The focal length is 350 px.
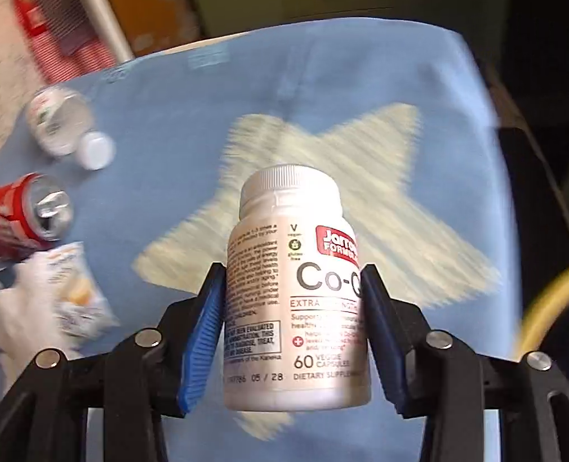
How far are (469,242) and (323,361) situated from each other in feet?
0.424

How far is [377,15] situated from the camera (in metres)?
1.233

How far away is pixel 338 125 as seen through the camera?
0.805 feet

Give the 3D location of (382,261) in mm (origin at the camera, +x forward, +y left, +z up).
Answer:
(185, -53, -18)

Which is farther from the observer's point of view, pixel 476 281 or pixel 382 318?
pixel 476 281

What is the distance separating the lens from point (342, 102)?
0.837ft

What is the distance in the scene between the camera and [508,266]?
169mm

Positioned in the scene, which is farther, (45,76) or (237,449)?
(45,76)

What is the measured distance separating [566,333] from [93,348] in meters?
0.367

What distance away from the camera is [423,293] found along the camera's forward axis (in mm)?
169

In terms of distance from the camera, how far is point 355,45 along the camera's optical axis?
0.279m

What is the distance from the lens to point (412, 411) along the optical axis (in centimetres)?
7.0

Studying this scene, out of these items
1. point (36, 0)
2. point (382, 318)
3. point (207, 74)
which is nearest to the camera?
point (382, 318)

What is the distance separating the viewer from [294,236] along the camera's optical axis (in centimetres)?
10.7

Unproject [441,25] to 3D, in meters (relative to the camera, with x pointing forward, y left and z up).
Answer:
(1.212, -0.692, 0.884)

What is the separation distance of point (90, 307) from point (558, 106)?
44.66 inches

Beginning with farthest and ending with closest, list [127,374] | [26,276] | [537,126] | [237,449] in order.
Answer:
[537,126] → [26,276] → [237,449] → [127,374]

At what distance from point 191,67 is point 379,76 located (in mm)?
198

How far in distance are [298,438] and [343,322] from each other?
3.36 inches

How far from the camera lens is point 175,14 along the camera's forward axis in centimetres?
116.2

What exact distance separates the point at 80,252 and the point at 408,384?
0.229m

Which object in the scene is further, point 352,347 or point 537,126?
point 537,126

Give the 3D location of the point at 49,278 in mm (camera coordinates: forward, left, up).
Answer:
(185, 150, -35)
